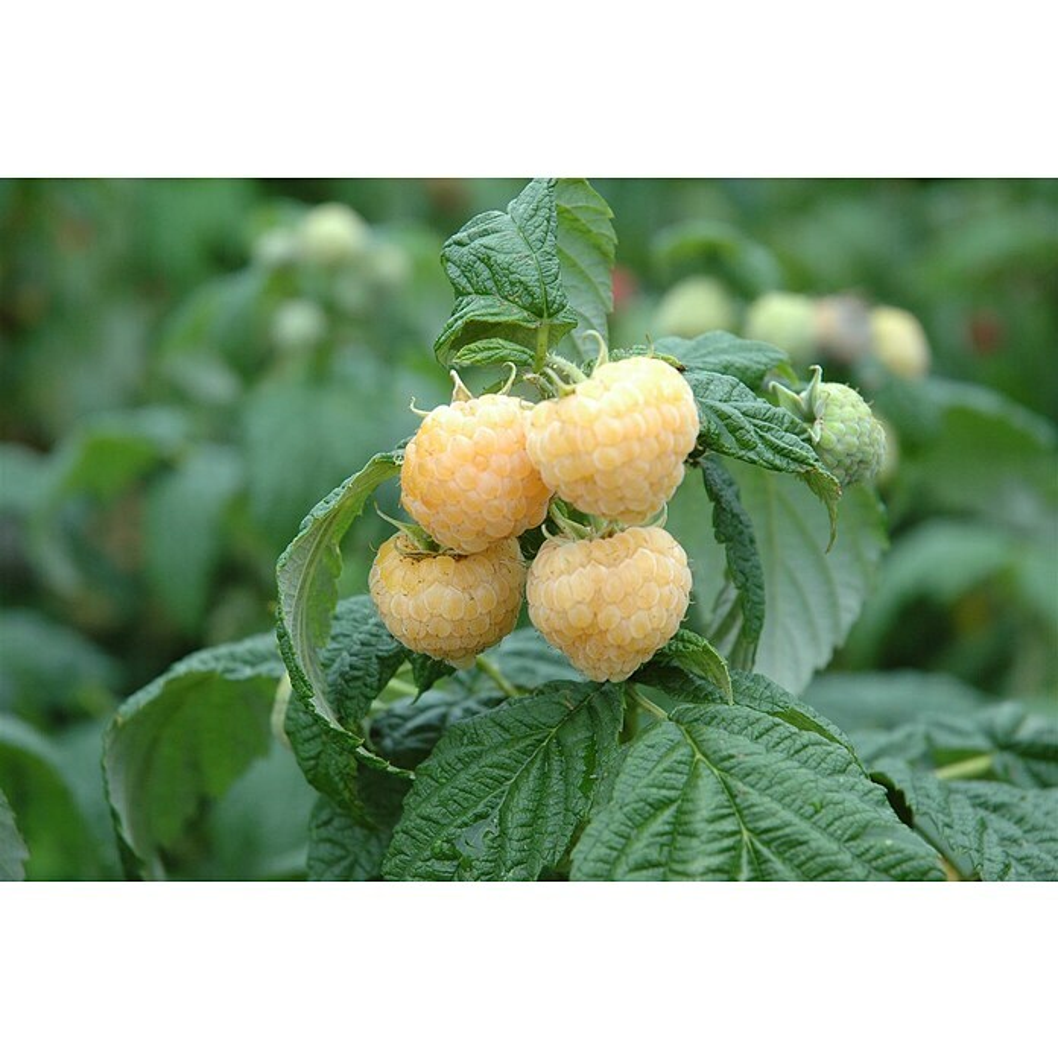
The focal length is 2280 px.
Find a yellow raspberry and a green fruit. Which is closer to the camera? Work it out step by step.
Yellow raspberry: at (617, 438), depth ≈ 27.7 cm
Green fruit: at (838, 427), depth ≈ 30.7 cm
Depths: 27.7 < 30.7
Closer: yellow raspberry
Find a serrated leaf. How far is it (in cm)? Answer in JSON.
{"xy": [745, 801], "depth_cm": 29.0}
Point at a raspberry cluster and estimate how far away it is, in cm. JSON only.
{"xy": [516, 493], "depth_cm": 28.7}
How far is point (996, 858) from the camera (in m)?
0.33
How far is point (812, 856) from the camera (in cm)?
28.4
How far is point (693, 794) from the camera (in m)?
0.29
